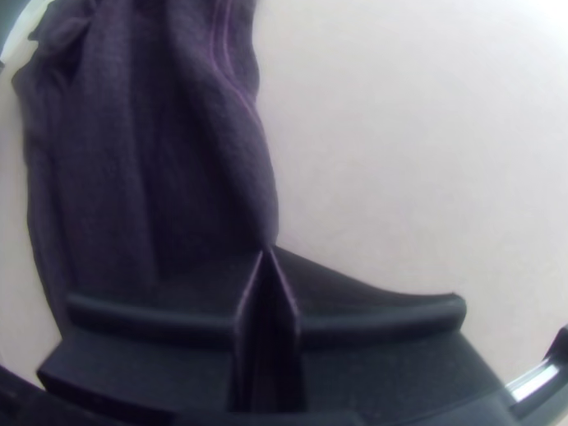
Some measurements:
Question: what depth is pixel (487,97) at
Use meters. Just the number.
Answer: 0.110

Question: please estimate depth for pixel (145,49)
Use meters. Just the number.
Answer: 0.124

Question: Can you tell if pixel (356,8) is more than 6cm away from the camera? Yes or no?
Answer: Yes

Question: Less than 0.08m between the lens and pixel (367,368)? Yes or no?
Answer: Yes

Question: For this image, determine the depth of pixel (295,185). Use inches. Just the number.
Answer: 5.1

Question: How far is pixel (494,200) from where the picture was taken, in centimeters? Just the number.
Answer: 10.7

